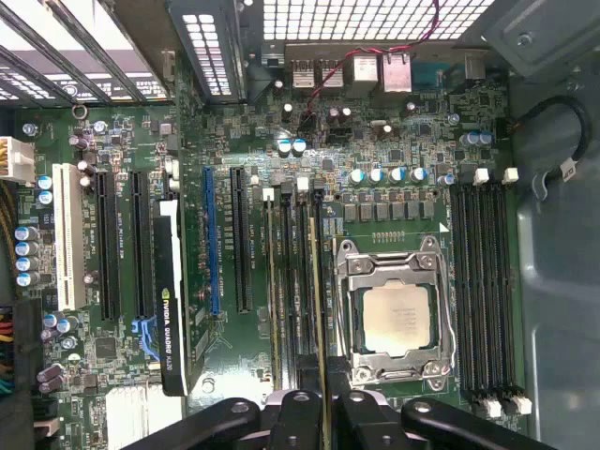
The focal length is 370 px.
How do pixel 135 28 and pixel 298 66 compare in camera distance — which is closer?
pixel 135 28

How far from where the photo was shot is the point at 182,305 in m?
0.166

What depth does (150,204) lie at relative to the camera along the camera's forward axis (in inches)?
9.08

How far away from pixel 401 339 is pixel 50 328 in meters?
0.215

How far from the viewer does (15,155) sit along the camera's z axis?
207mm

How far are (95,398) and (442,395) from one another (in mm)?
222

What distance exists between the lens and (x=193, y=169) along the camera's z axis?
0.184 meters

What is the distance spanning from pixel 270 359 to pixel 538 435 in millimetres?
187

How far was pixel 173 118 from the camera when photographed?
0.768 feet

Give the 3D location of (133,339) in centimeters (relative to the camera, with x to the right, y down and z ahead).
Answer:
(-10.4, 6.9, 22.9)

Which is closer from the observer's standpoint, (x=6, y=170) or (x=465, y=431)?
(x=465, y=431)

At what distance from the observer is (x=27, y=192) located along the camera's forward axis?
0.224 metres

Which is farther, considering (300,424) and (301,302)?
(301,302)

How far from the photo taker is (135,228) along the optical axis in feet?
0.741

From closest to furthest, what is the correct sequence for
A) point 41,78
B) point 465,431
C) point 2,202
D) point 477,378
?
point 465,431, point 41,78, point 2,202, point 477,378

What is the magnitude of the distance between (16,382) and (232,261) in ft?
0.439

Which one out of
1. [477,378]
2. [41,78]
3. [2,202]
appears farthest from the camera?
[477,378]

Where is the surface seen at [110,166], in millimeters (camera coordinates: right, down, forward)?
(-118, -39, 230)

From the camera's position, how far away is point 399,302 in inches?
9.33

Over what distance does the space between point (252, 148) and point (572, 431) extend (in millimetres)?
258

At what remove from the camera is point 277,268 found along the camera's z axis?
23.6cm

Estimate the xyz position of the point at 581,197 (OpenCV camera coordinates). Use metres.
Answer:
(0.158, -0.018, 0.206)

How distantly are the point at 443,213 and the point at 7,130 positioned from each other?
279mm
